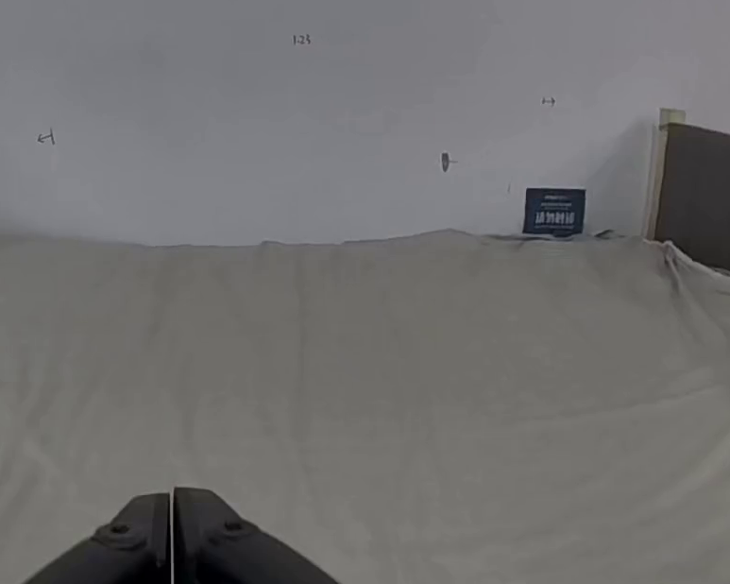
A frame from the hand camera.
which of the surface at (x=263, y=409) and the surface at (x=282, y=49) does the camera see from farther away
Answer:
The surface at (x=282, y=49).
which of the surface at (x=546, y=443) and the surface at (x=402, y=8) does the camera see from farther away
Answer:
The surface at (x=402, y=8).
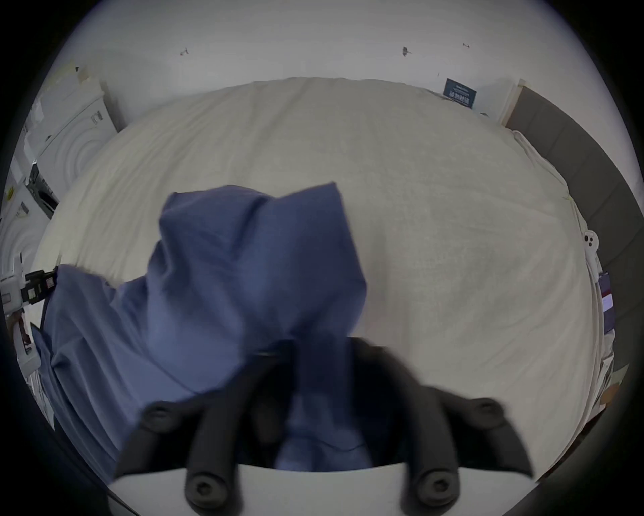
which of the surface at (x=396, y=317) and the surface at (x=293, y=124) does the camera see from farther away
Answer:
The surface at (x=293, y=124).
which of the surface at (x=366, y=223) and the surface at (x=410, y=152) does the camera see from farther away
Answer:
The surface at (x=410, y=152).
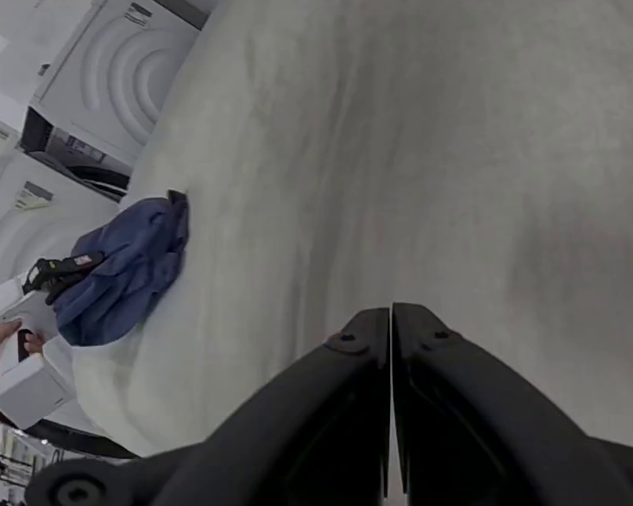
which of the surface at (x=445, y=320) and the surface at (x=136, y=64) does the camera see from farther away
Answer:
The surface at (x=136, y=64).
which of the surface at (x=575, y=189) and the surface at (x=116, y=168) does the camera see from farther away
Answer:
The surface at (x=116, y=168).
